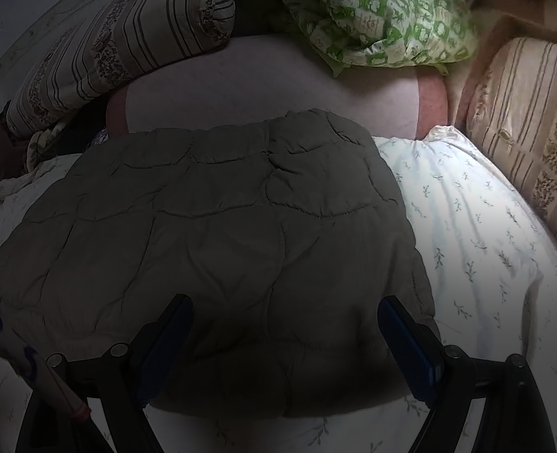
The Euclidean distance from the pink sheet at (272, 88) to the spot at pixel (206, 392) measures 47 cm.
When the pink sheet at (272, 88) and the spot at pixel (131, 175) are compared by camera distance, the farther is the pink sheet at (272, 88).
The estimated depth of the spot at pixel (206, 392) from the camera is 12 cm.
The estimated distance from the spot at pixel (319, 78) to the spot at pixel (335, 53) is 6 cm.
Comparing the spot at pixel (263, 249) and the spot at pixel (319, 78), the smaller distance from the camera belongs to the spot at pixel (263, 249).
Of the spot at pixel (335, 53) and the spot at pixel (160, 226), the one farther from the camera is the spot at pixel (335, 53).
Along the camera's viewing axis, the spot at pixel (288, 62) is 42 cm out.
